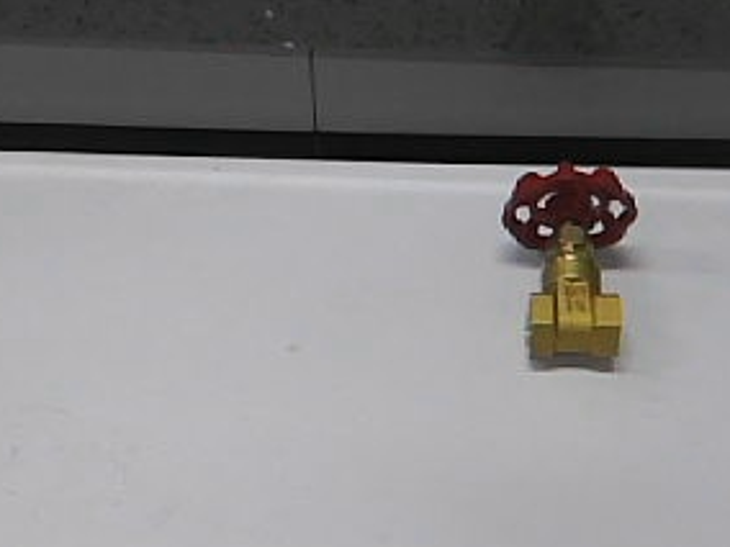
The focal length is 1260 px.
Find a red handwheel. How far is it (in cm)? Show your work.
Pixel: (589, 196)
Endpoints: (504, 207), (632, 202)
Span in pixels = sqrt((632 - 504)**2 + (207 - 202)**2) = 128 px
Physical span ~ 5.0 cm
Depth = focal length * physical span / span in pixels = 1260 * 5.0 / 128 = 49.2 cm
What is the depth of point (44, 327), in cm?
48.2
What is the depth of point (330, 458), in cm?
44.4
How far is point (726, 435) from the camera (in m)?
0.455
